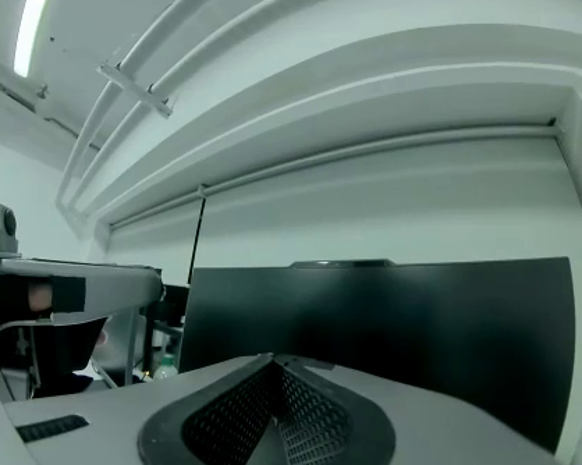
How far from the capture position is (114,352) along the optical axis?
354mm

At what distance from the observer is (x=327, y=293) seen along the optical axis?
9.06 inches

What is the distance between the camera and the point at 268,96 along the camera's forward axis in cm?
85.1

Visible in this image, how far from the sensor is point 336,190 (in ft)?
2.681

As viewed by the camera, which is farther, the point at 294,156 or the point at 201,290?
the point at 294,156

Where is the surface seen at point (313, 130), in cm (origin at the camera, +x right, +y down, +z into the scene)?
(9.2, -39.8, 78.4)

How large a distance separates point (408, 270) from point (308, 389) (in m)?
0.172

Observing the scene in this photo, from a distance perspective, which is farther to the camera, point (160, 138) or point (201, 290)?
point (160, 138)

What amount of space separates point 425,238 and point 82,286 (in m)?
0.760

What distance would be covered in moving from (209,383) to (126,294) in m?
0.079

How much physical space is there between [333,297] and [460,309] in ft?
0.425

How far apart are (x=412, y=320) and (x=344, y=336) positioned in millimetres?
70

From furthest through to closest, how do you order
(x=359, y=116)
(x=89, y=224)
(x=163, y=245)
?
(x=89, y=224) → (x=163, y=245) → (x=359, y=116)

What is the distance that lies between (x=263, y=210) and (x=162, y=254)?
83.3 centimetres

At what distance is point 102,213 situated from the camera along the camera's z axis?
5.702 ft

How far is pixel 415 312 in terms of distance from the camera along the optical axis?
0.182 meters

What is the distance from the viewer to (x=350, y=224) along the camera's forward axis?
747 millimetres

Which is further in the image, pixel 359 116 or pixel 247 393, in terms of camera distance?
pixel 359 116

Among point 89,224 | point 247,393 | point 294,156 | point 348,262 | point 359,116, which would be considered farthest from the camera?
point 89,224

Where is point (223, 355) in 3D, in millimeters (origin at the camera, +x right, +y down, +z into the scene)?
(-94, 174, 258)

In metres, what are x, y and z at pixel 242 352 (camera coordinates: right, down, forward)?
(-0.062, 0.159, 0.247)

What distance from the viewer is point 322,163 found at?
0.887 m

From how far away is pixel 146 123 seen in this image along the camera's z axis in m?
1.047
